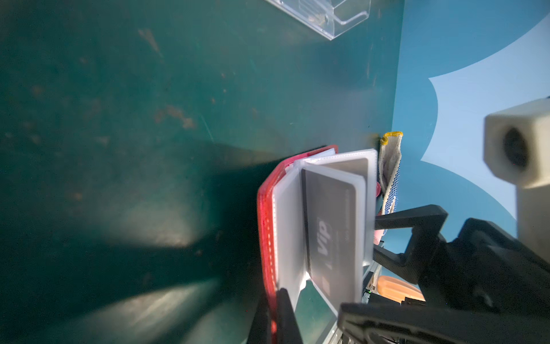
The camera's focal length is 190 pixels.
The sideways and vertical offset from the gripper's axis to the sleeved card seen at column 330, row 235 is 1.3 in to the right and 0.5 in up.
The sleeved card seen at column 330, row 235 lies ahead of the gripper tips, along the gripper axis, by 0.9 in.
